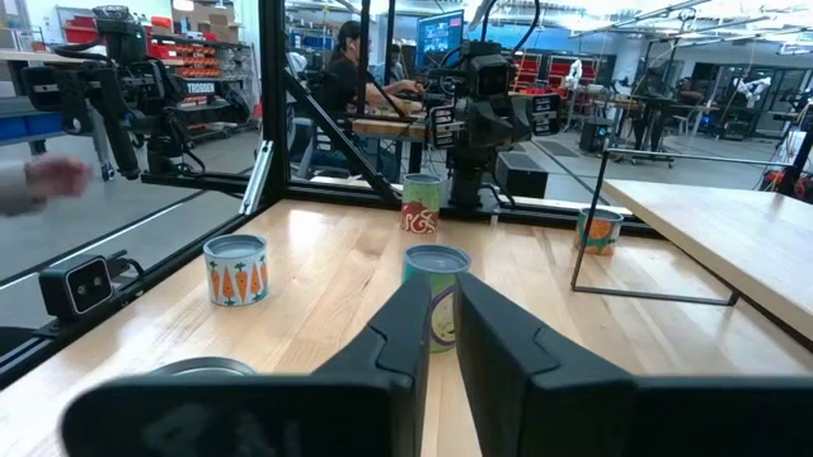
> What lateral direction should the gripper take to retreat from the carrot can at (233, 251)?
right
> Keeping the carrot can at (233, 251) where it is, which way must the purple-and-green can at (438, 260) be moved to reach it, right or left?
left
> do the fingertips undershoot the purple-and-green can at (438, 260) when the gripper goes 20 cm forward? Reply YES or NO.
YES
